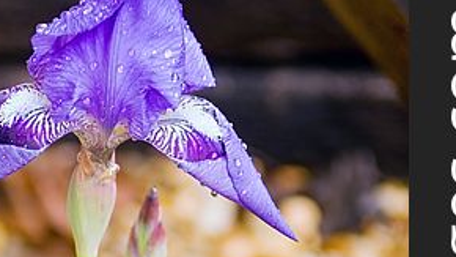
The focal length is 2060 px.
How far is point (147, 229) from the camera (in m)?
0.58
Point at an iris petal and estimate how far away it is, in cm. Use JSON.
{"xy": [117, 55], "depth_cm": 52.6}
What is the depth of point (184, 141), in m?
0.54
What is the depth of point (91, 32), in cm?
52.1
